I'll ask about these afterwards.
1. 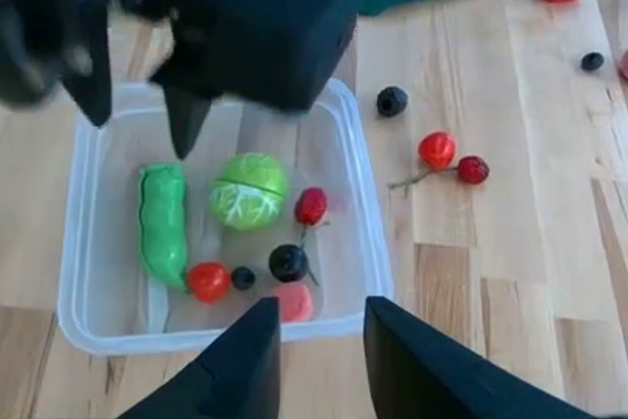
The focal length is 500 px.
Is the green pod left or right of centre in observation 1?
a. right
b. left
b. left
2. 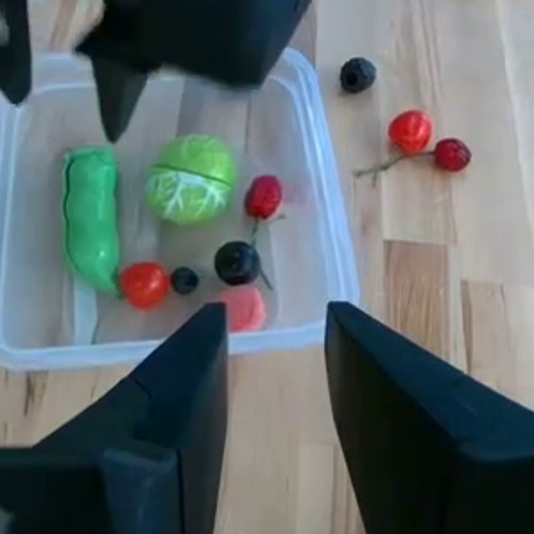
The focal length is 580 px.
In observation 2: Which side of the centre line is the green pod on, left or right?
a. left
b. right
a. left
